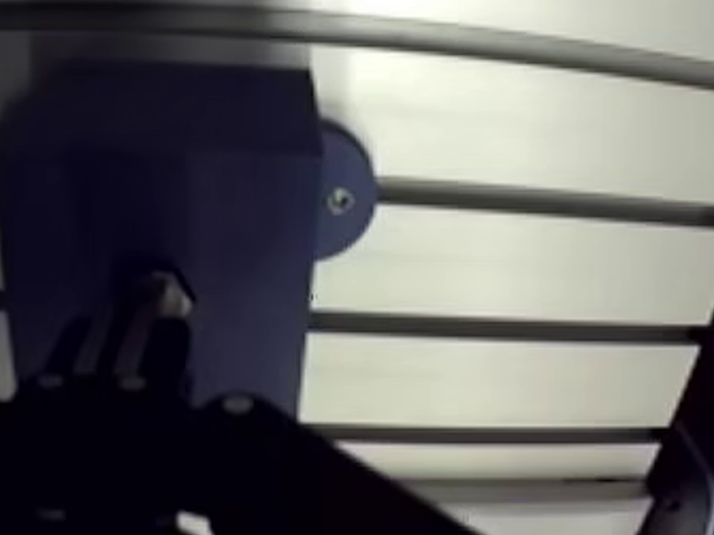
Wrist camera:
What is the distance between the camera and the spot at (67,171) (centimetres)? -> Around 17.3cm
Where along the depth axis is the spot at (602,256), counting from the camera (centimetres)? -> Around 27.7cm
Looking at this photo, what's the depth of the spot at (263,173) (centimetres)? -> Around 17.9cm
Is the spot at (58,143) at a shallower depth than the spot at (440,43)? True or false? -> True
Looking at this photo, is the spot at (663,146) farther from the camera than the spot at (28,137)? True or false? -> True
